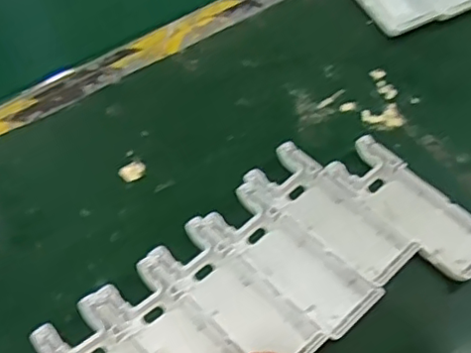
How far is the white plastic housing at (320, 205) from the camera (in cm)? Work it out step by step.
Edge pixels: (254, 169), (398, 270)
Physical size ≈ 10.5 cm
Size in the image = √((398 - 254)² + (270 - 169)²) = 176 px
Focal length ≈ 600 px
Distance from the camera = focal length · physical size / size in the image = 600 · 10.5 / 176 = 35.8 cm
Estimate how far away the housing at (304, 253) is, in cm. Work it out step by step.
Edge pixels: (239, 188), (370, 309)
Physical size ≈ 10.2 cm
Size in the image = √((370 - 239)² + (309 - 188)²) = 178 px
Distance from the camera = focal length · physical size / size in the image = 600 · 10.2 / 178 = 34.4 cm
